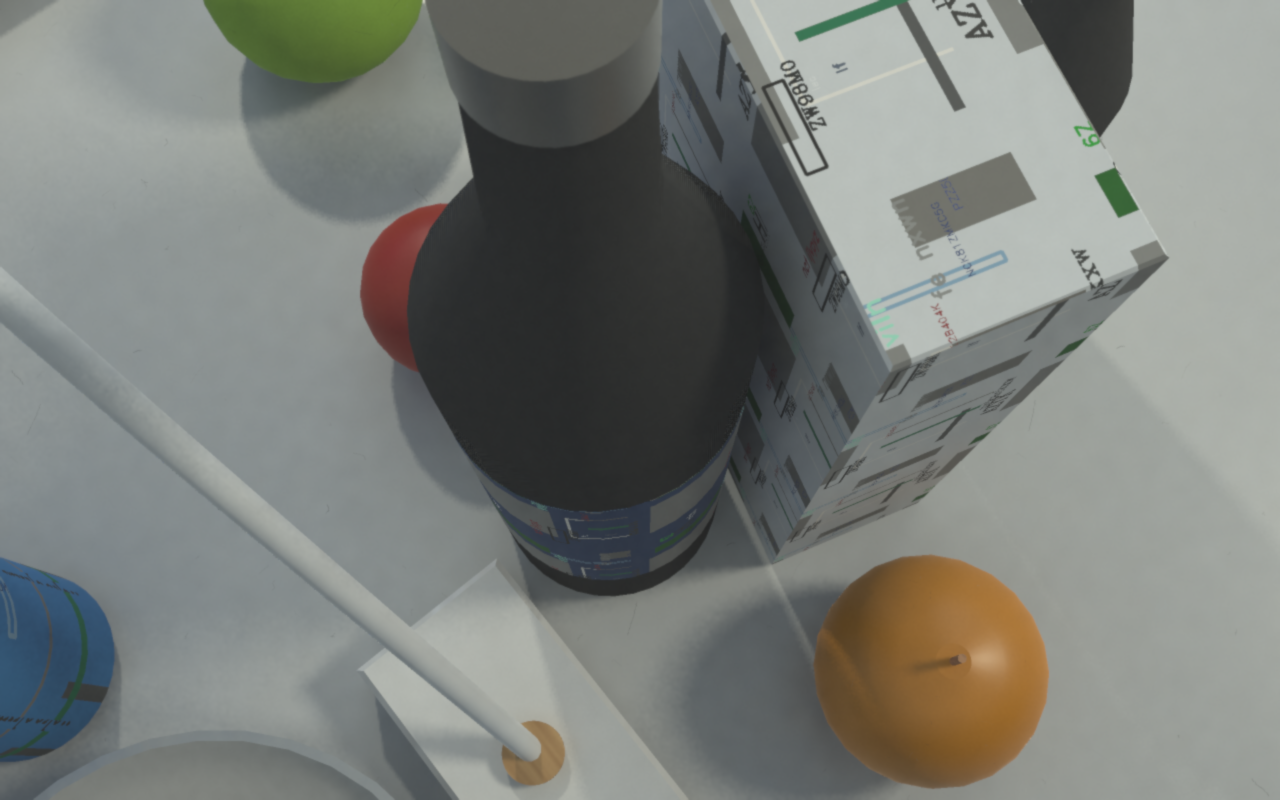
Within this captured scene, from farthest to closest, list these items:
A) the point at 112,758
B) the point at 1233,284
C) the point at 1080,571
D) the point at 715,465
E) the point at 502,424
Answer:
the point at 1233,284 > the point at 1080,571 > the point at 112,758 > the point at 715,465 > the point at 502,424

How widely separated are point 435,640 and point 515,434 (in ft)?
0.580

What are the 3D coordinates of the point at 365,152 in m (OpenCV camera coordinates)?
(-0.106, -0.095, 0.483)

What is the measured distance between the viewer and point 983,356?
24.5cm

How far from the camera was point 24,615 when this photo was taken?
1.198 ft

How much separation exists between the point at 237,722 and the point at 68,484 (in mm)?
106

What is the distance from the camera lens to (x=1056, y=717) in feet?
1.385

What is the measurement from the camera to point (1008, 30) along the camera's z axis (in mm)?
242

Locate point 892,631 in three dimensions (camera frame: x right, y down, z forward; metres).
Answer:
(0.074, 0.068, 0.369)

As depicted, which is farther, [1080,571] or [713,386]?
[1080,571]

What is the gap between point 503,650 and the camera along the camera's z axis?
1.327 feet

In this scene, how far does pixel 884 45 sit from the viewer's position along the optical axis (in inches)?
9.50

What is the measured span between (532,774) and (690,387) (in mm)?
191

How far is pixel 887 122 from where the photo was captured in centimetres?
23.7

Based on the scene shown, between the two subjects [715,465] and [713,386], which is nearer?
[713,386]

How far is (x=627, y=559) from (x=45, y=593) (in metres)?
0.182

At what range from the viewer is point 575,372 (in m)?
0.231
